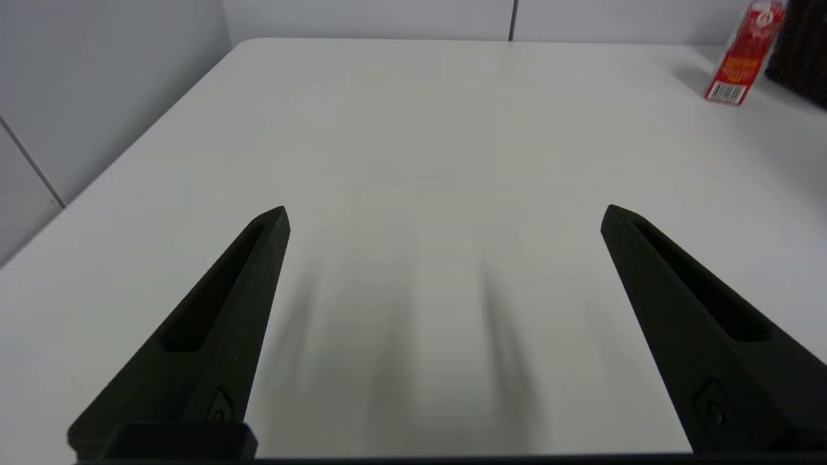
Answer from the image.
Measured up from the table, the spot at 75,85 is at 5.5 cm.
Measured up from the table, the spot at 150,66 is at 3.2 cm.
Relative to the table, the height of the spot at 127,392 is 11.9 cm.
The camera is 18.3 cm above the table.
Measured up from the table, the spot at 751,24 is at 7.5 cm.
